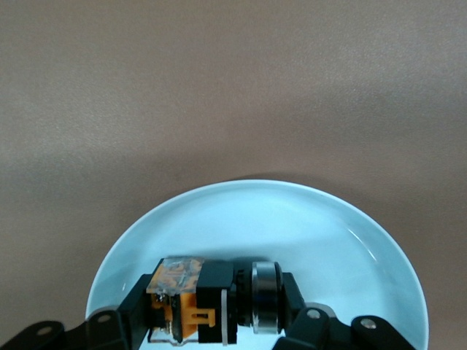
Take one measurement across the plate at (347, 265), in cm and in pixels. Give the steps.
Physical size ≈ 15.0 cm
Edge pixels: (116, 242), (414, 271)
Size in pixels = √((414 − 116)² + (271 − 242)²) = 299 px
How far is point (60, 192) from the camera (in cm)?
15.8
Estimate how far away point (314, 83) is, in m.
0.143
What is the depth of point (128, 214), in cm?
15.9
